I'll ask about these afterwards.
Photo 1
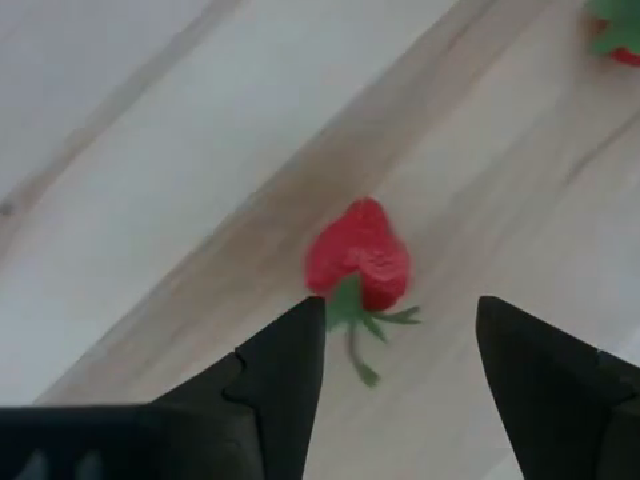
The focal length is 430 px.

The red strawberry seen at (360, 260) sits 11.9cm from the camera.
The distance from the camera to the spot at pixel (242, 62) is 13.5cm.
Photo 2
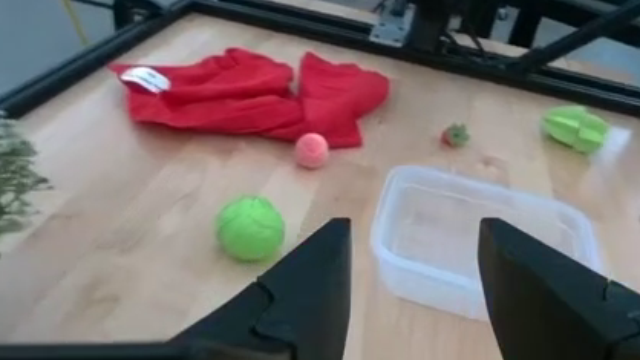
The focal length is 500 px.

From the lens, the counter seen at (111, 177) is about 46.0cm away.
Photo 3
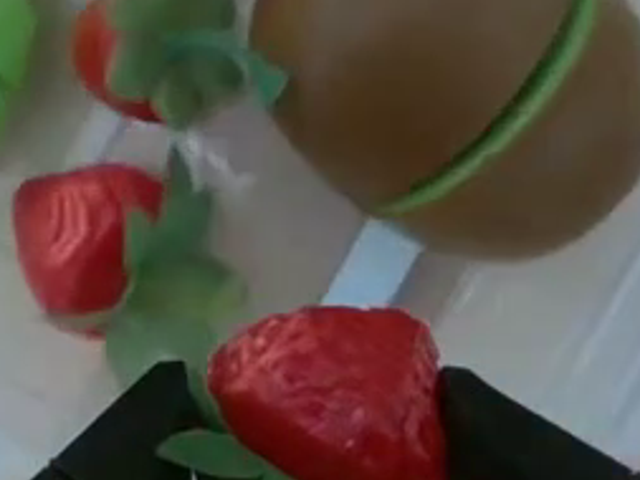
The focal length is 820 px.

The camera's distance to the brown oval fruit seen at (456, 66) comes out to 11.4cm.
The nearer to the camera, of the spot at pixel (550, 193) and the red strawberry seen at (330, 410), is the red strawberry seen at (330, 410).
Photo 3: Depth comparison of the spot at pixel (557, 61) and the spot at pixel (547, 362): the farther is the spot at pixel (547, 362).
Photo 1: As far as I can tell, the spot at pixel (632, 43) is 12.0cm from the camera.
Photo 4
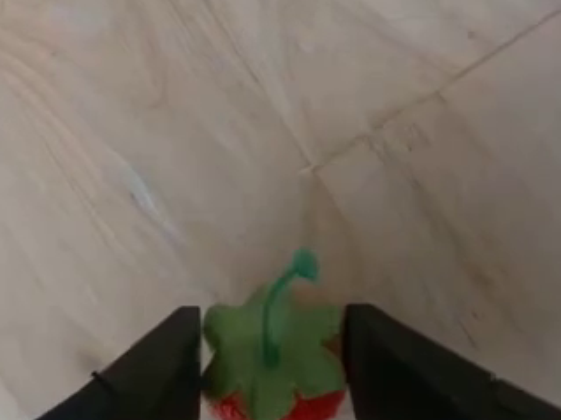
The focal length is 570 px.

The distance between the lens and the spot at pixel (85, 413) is 6.2cm.
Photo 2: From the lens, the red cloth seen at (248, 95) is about 55.5cm away.
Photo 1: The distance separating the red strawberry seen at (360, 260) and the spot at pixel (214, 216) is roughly 5.2cm.
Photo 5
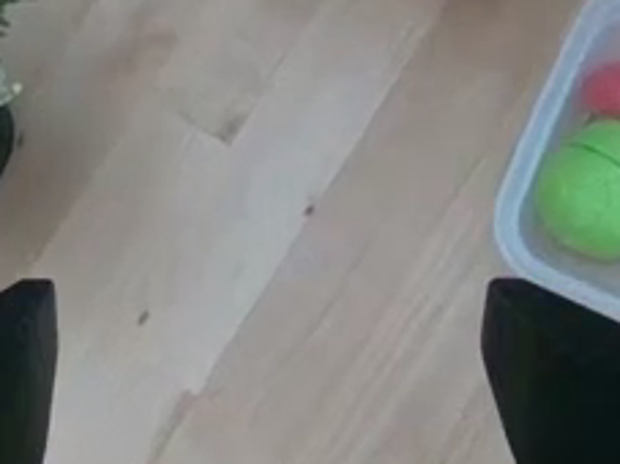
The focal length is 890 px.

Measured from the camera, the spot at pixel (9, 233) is 39.2cm away.
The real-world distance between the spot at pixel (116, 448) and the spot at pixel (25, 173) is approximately 13.0cm.
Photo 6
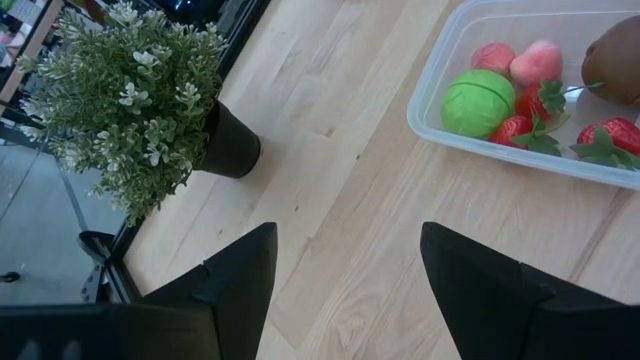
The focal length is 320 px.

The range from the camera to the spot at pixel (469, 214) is 24.7cm.
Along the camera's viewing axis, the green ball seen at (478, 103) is 22.8cm out.
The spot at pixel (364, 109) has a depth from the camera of 33.6cm.
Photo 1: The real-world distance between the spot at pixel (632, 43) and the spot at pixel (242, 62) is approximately 11.8cm.
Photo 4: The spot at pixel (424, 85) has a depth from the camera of 9.7cm.
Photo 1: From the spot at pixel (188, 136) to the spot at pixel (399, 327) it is 9.5cm.
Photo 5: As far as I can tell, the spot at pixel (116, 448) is 37.6cm from the camera.
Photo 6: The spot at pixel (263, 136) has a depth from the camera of 41.3cm.
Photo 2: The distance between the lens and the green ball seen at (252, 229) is 38.0cm.
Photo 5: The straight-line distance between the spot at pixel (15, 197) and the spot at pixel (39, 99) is 4.8cm.
